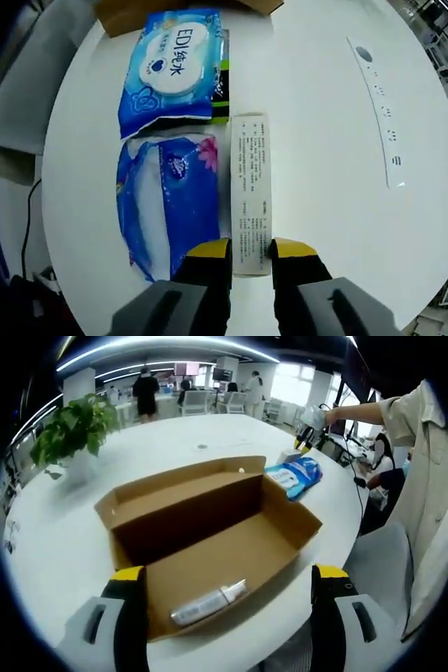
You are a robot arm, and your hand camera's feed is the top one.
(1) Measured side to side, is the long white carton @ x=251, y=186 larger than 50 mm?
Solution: no
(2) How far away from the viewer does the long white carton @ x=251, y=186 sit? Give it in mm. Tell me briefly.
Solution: That's 115 mm.
